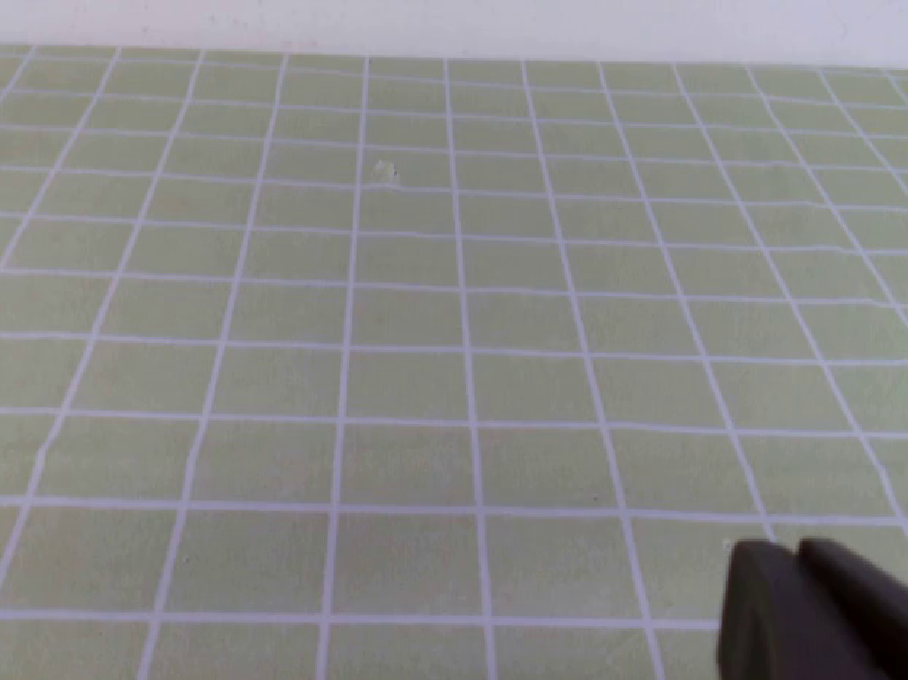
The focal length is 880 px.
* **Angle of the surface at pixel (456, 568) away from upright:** 90°
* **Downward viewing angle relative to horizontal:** 42°
